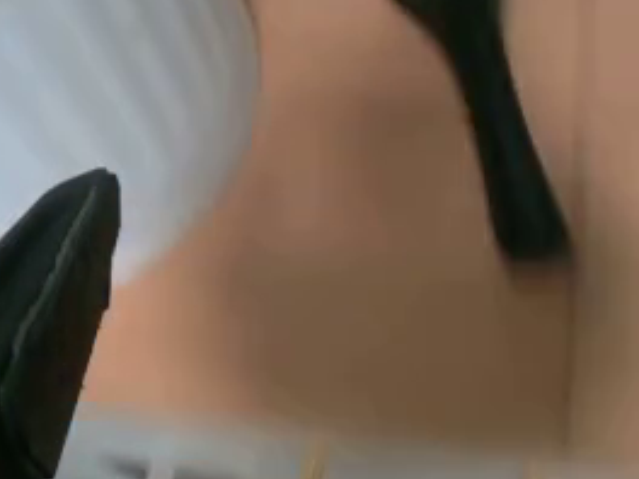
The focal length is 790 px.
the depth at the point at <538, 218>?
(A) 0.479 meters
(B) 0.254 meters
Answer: (B)
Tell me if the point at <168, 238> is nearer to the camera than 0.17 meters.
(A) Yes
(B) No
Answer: (B)
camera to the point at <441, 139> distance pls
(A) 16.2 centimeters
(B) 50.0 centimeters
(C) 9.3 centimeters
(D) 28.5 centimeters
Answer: (D)
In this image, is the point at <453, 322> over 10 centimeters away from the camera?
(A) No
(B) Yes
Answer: (B)
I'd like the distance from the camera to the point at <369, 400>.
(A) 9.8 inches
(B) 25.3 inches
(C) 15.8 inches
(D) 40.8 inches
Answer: (A)
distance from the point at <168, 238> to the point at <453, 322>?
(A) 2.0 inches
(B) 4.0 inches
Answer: (B)
